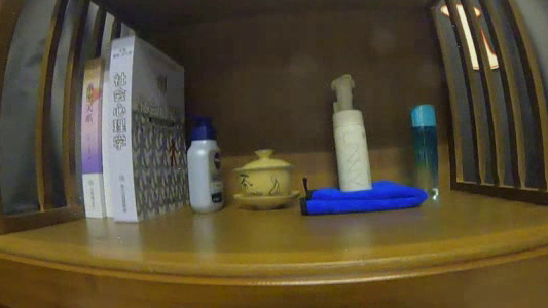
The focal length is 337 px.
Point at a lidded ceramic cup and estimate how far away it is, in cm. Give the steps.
Position in the image: (264, 177)
Opposite edges: (232, 183), (292, 177)
Apparent size = √((292 - 232)² + (183 - 177)²) = 60 px
Physical size ≈ 7.9 cm
Depth = focal length · physical size / apparent size = 337 · 7.9 / 60 = 44.4 cm
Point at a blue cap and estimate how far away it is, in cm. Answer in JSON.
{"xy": [203, 128], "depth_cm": 43.9}
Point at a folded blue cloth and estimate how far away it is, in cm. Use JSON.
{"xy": [364, 197], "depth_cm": 37.1}
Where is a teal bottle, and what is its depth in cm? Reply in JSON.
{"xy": [423, 147], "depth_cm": 43.9}
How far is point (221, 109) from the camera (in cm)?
56.3
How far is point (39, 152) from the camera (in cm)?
32.1
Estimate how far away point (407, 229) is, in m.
0.26
